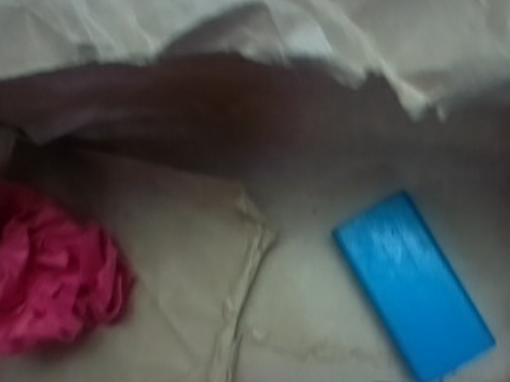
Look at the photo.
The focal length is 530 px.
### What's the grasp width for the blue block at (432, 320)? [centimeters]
2.8 cm

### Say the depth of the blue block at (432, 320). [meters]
0.171 m

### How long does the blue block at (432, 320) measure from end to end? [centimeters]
5.8 cm

